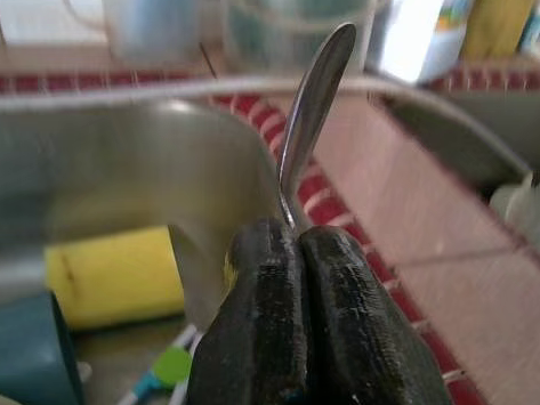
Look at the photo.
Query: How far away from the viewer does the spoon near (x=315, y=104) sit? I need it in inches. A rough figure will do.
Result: Maybe 5 inches.
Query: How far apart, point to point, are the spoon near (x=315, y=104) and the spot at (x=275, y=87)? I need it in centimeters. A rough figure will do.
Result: Estimated: 19 centimeters.
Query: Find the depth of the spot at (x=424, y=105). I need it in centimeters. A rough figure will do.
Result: Close to 34 centimeters.
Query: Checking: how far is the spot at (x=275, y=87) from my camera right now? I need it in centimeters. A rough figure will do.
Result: 30 centimeters from the camera.
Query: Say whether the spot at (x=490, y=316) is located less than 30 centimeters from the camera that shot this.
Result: yep
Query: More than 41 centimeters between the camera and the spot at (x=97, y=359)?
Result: nope
